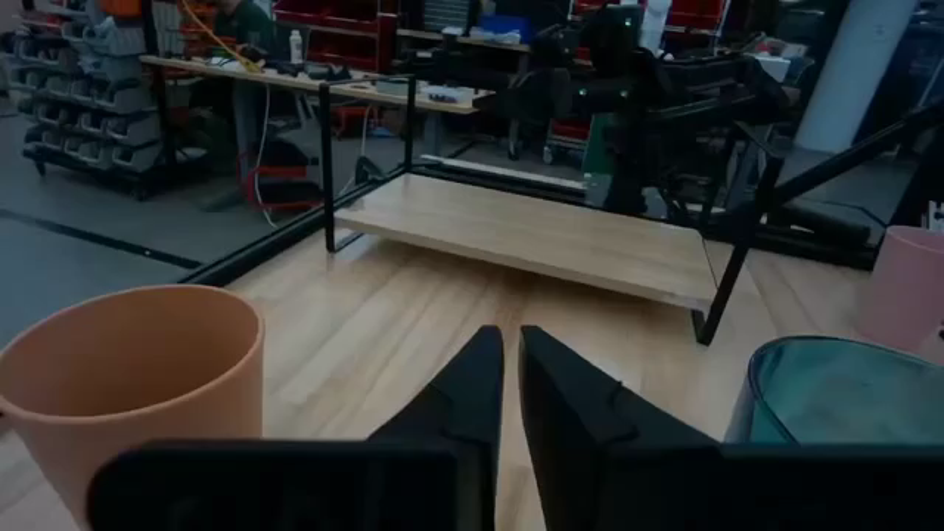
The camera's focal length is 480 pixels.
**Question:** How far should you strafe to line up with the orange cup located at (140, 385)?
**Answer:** left: 16.0 centimetres

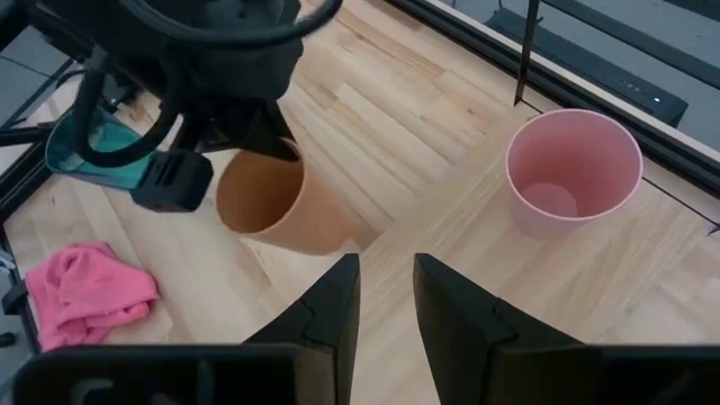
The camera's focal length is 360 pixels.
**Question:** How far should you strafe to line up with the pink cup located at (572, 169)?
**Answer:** right: 17.1 centimetres

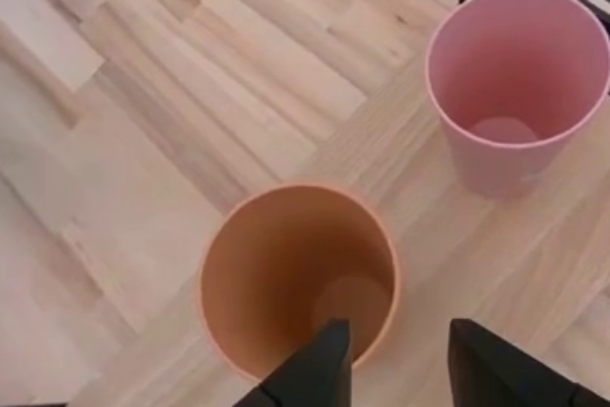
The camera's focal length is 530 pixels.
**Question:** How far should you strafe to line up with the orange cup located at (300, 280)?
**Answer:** left: 4.4 centimetres

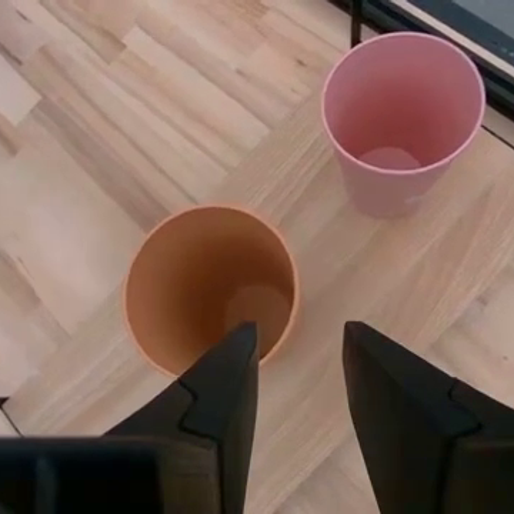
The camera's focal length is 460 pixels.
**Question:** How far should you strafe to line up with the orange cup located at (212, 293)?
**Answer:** left: 4.5 centimetres

